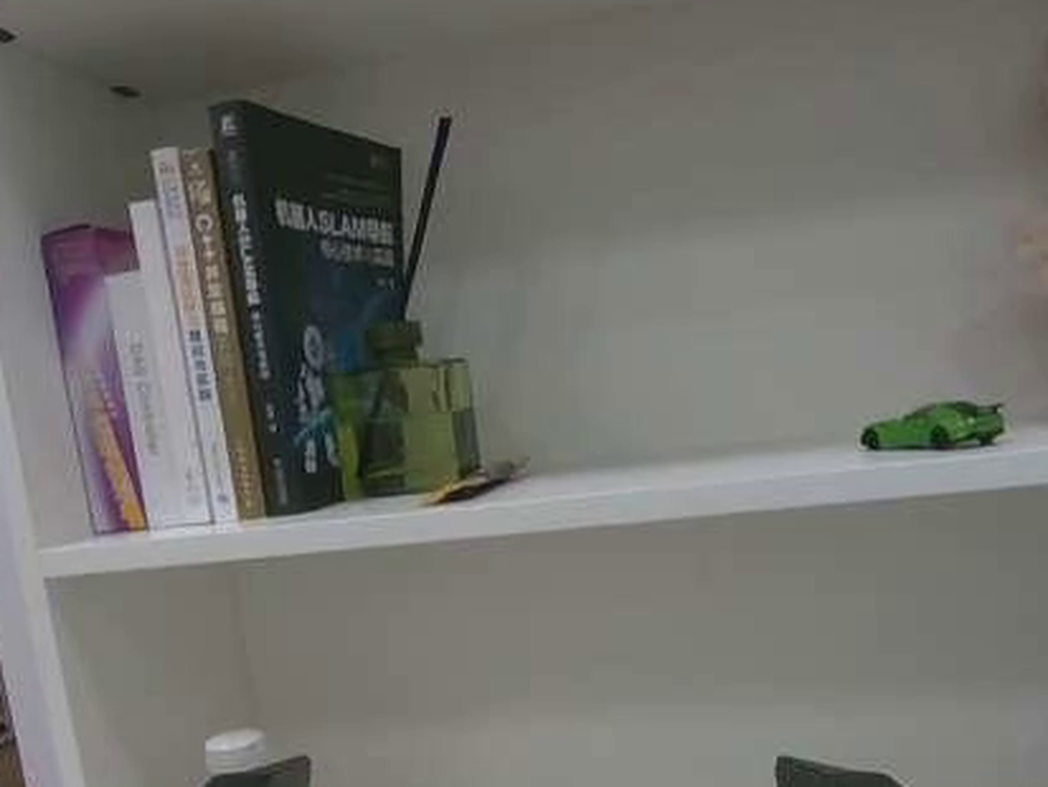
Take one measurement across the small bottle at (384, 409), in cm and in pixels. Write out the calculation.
Real size ≈ 9.6 cm
Opposite edges: (335, 416), (471, 398)
Size in pixels = √((471 − 335)² + (416 − 398)²) = 137 px
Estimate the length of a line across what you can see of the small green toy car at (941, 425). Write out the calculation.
Real size ≈ 7.4 cm
Opposite edges: (866, 428), (1002, 423)
Size in pixels = √((1002 − 866)² + (428 − 423)²) = 136 px
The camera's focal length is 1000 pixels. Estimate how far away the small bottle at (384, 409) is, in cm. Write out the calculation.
Distance = focal length × real size ÷ size in pixels = 1000 × 9.6 ÷ 137 = 70.1 cm
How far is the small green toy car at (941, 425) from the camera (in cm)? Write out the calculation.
Distance = focal length × real size ÷ size in pixels = 1000 × 7.4 ÷ 136 = 54.4 cm
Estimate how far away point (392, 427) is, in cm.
69.1
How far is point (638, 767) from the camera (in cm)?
82.4
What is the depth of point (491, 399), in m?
0.797
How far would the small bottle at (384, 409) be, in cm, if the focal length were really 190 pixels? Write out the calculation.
Distance = focal length × real size ÷ size in pixels = 190 × 9.6 ÷ 137 = 13.3 cm
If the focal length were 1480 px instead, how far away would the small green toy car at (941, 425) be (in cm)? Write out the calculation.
Distance = focal length × real size ÷ size in pixels = 1480 × 7.4 ÷ 136 = 80.5 cm
